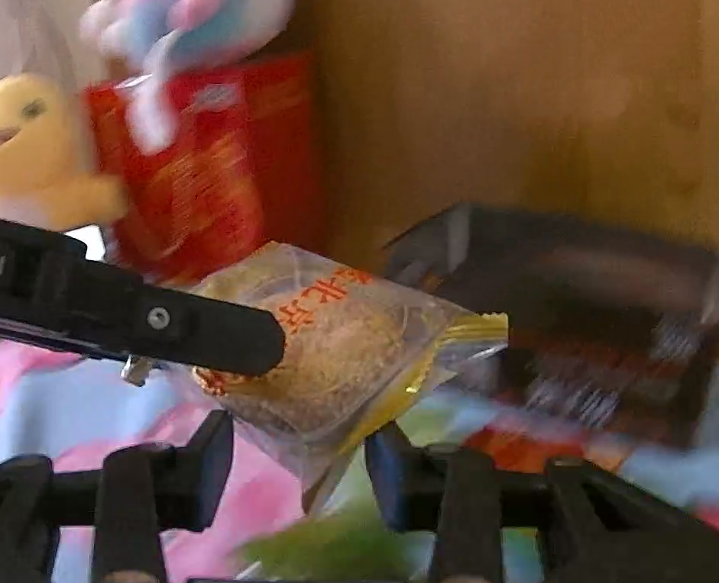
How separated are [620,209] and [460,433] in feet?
0.706

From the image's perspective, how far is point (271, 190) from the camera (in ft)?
1.467

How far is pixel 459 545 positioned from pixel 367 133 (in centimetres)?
44.1

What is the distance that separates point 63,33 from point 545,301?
716 millimetres

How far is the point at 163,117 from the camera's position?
38.7 cm

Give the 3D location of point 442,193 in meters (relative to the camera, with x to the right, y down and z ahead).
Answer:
(0.069, -0.080, 0.460)

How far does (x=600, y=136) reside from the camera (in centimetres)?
36.9

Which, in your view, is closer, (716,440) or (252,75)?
(716,440)

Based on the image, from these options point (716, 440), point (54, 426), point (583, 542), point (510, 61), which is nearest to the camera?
point (583, 542)

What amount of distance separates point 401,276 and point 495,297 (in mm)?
55

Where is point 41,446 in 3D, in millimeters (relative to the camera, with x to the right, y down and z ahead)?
(-182, 92, 284)

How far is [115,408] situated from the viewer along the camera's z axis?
0.318 meters

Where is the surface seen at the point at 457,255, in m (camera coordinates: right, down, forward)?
(0.054, -0.020, 0.312)

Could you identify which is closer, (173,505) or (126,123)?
(173,505)

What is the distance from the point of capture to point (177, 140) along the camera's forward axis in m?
0.433

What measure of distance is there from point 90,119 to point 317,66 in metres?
0.218

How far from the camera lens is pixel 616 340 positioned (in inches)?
10.21

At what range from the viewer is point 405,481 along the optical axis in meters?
0.092

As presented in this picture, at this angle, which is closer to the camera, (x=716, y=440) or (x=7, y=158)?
(x=716, y=440)

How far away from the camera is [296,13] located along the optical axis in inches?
18.09

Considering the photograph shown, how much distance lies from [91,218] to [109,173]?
49mm

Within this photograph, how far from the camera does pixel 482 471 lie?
0.283ft

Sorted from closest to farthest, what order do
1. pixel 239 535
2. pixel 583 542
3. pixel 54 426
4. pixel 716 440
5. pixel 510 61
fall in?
pixel 583 542 → pixel 239 535 → pixel 716 440 → pixel 54 426 → pixel 510 61
